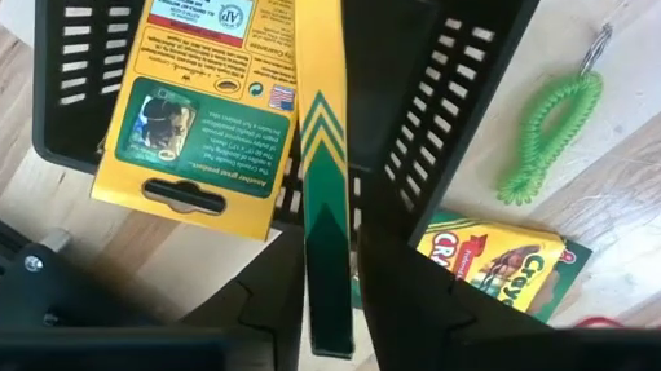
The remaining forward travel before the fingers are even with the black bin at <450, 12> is three inches.
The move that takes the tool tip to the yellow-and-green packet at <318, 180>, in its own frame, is zero inches left, one inch up and one inch back.
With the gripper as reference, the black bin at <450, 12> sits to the right.
